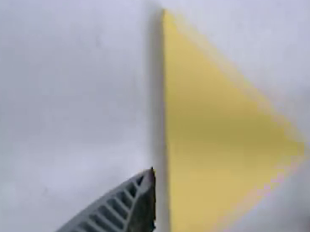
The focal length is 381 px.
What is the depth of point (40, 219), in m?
0.148
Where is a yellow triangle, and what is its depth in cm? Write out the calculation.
Pixel: (214, 136)
Endpoints: (165, 136), (295, 128)
Apparent span = √((295 − 165)² + (136 − 128)²) = 130 px
Physical span ≈ 4.5 cm
Depth = focal length × physical span / apparent span = 381 × 4.5 / 130 = 13.2 cm
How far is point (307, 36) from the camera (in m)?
0.117
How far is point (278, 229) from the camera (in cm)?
15.2
